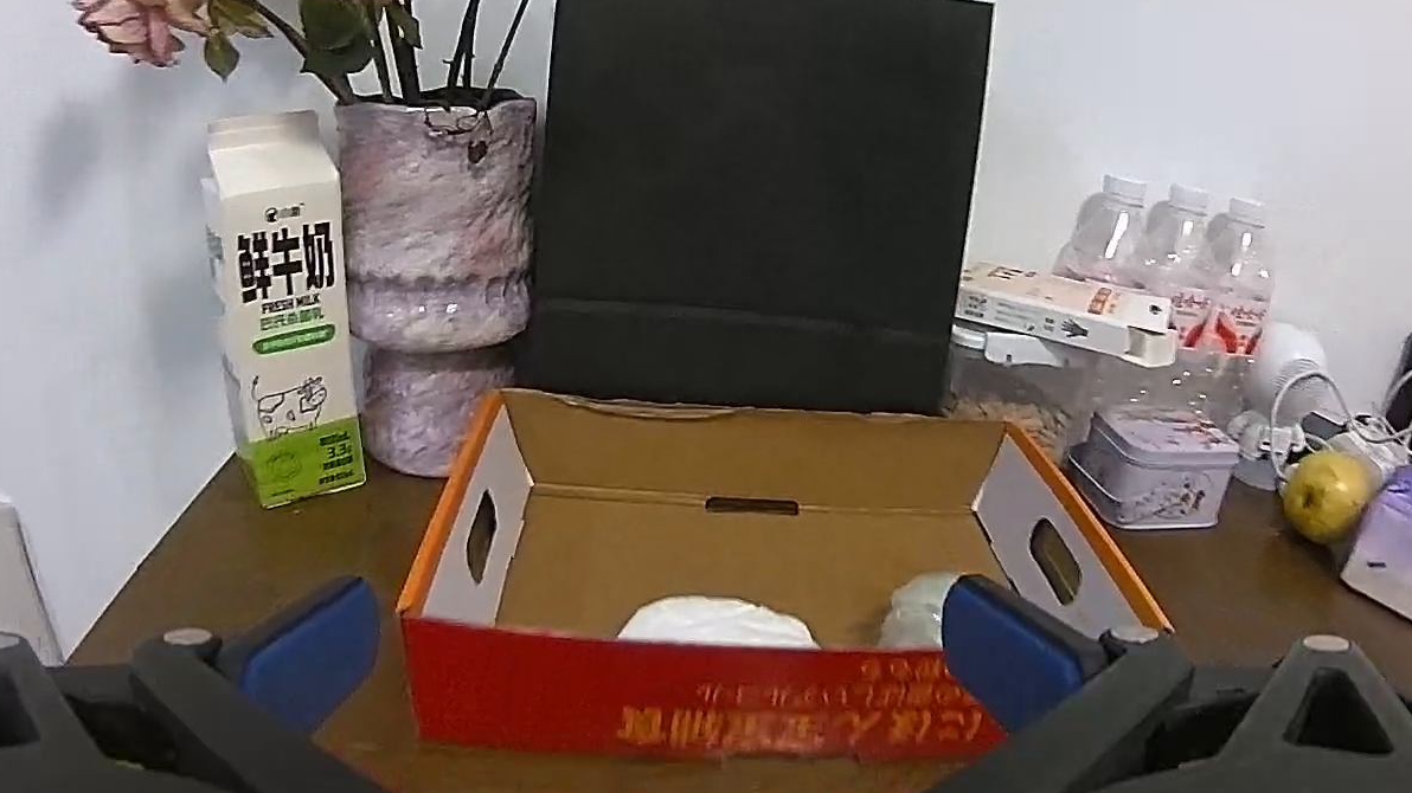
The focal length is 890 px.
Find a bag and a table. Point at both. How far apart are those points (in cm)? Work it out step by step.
Bag: pixel (755, 191), depth: about 49.3 cm
Table: pixel (1236, 606), depth: about 45.2 cm
Difference in the image plane: about 39.4 cm
Depth difference = 49.3 - 45.2 = 4.1 cm
Total distance = sqrt(difference in the image plane^2 + depth difference^2) = sqrt(39.4^2 + 4.1^2) = 39.6 cm
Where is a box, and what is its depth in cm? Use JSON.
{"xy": [761, 683], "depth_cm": 32.3}
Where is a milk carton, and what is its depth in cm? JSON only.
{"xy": [284, 309], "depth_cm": 47.1}
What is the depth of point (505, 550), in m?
0.46
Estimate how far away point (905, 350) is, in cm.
51.8
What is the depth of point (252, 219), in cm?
44.3
